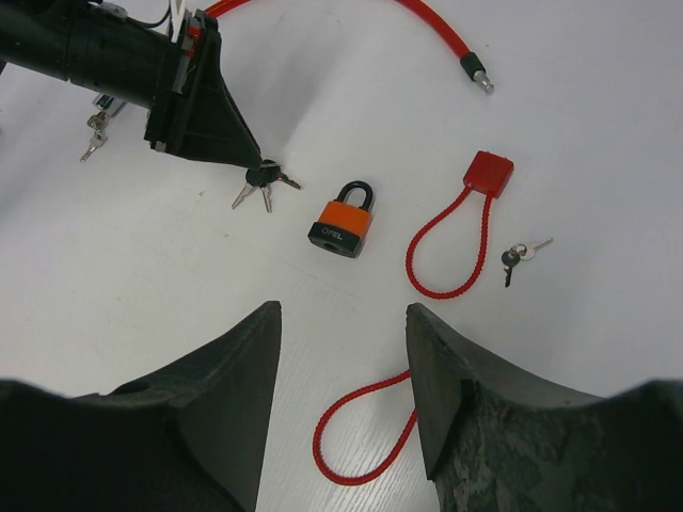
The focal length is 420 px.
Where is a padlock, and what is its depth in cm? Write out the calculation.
Position in the image: (339, 229)
Endpoints: (326, 207), (368, 228)
Size in the image = √((368 - 326)² + (228 - 207)²) = 47 px
Actual size ≈ 4.3 cm
Depth = focal length × actual size / size in the image = 420 × 4.3 / 47 = 38.4 cm
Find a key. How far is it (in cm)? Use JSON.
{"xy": [98, 139], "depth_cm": 49.2}
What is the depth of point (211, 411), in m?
0.074
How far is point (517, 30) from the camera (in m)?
0.425
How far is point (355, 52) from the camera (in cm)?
45.9
